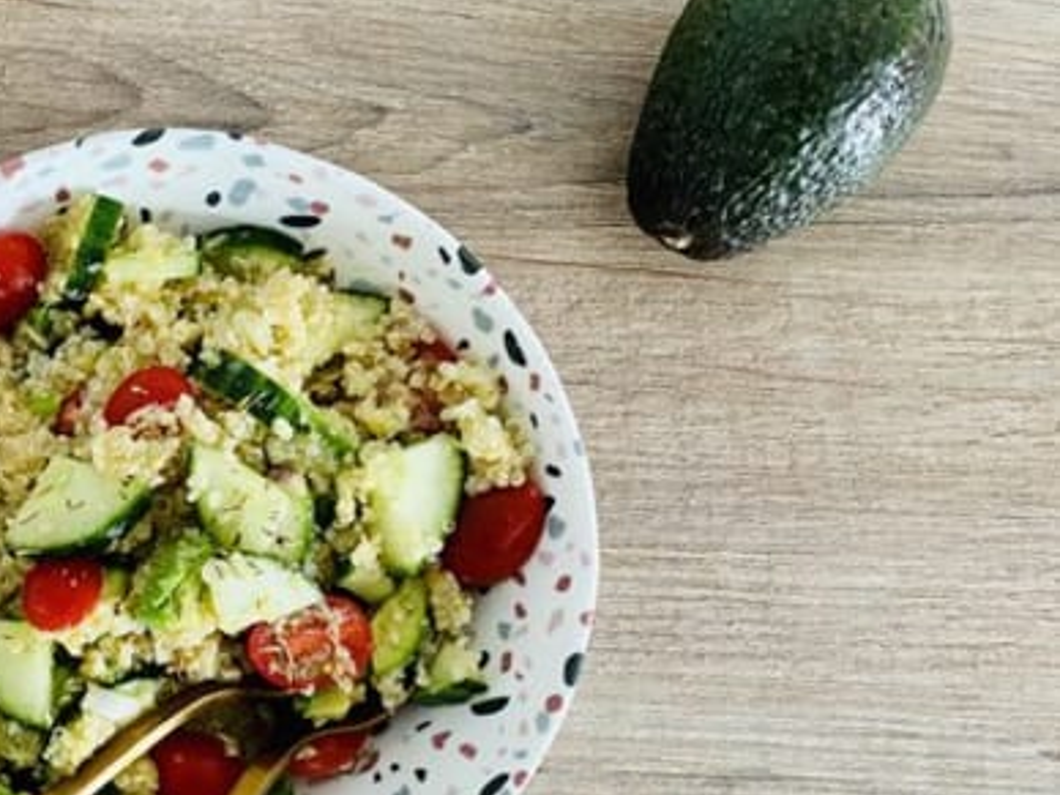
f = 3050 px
Operator: what depth is the cherry tomato at (312, 646) at
Measure in inches.
Robot: 31.5 inches.
Operator: Give me the depth of the cucumber slice at (271, 400). Measure in inches.
Robot: 31.3 inches.
Operator: Let me know the length of the cherry tomato at (312, 646). Measure in inches.
Robot: 1.3 inches.
Operator: Estimate the cherry tomato at (312, 646)'s real width, not how big it looks in the image. Measure in inches.
Robot: 0.8 inches.
Operator: Need to know how long the cucumber slice at (271, 400) is before moving on. Measure in inches.
Robot: 1.8 inches.
